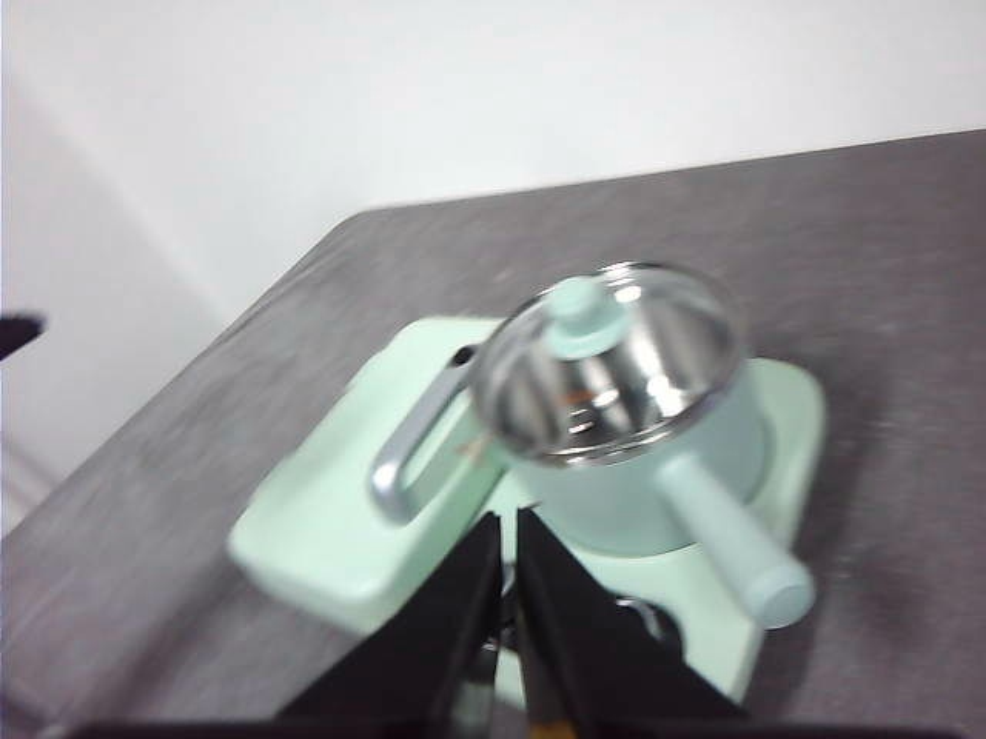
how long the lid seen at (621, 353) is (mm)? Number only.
152
